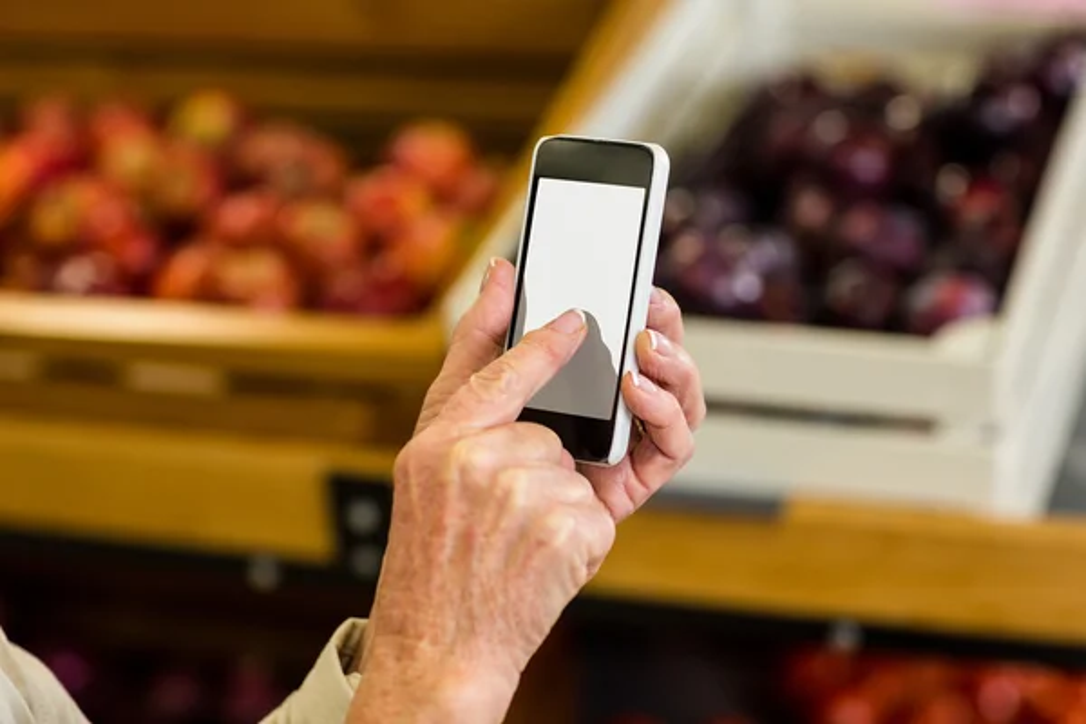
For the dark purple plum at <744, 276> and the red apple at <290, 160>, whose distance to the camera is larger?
The red apple
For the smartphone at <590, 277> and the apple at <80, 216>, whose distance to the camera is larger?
The apple
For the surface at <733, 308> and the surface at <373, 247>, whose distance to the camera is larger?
The surface at <373, 247>
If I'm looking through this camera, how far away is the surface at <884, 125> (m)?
Roughly 1.32 m
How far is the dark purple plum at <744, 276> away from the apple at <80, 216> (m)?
Roughly 0.50 m
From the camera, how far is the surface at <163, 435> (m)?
Roughly 1.20 m
